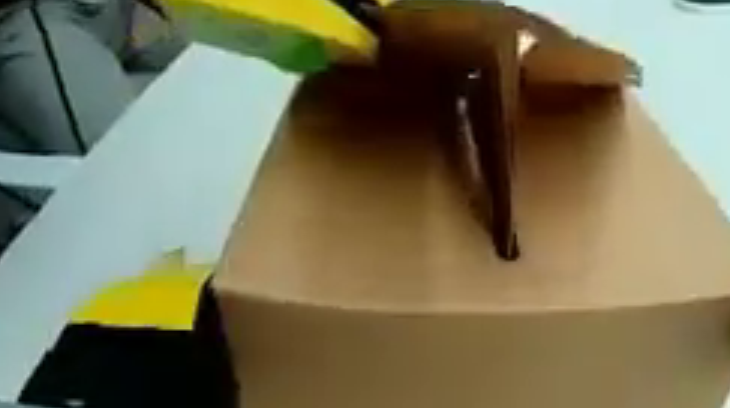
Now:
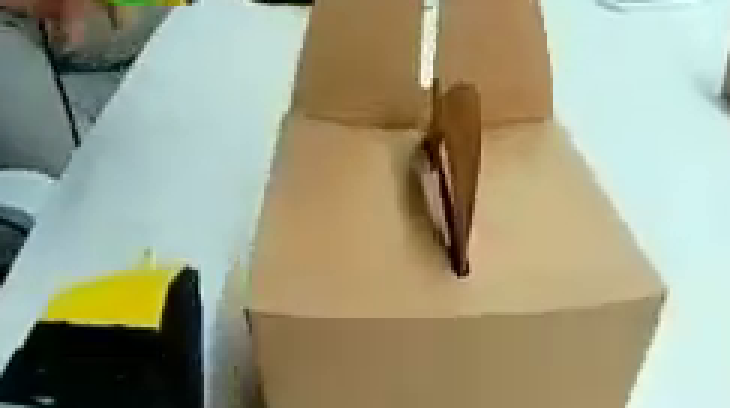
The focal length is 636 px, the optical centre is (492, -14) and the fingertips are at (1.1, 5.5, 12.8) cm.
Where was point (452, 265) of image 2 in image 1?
[495, 244]
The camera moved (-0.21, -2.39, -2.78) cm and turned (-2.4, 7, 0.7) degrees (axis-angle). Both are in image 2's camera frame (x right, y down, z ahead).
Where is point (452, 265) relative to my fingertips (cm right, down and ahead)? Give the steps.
Same point in image 1: (495, 244)
Lens distortion: too large to triangulate
Depth ~ 13.9 cm
Right of the camera ~ -1.0 cm
Down from the camera ~ 6.6 cm
Offset = (right, down, depth) - fingertips = (-1.0, 6.6, 13.9) - (1.1, 5.5, 12.8) = (-2.1, 1.1, 1.1) cm
Between the fingers? maybe
